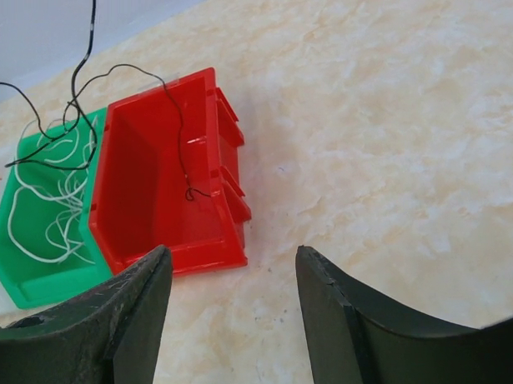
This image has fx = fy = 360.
> Which half of the photo could be discarded by mistake without losing the red plastic bin seen at <144, 216>, left or right?
right
> If the camera pans right, does the red plastic bin seen at <144, 216> leave the frame later or earlier than whatever is at the centre right now?
earlier
